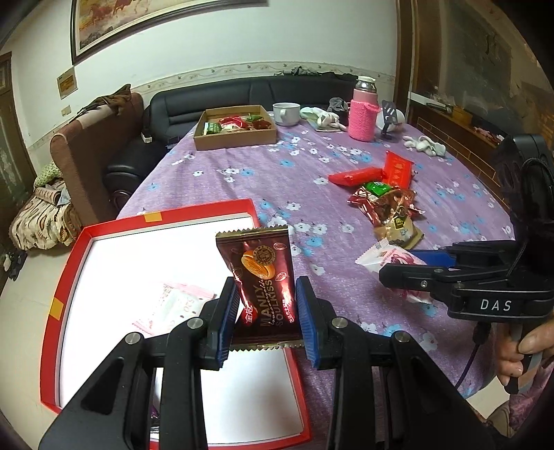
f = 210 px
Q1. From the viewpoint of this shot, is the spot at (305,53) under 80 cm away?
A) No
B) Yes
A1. A) No

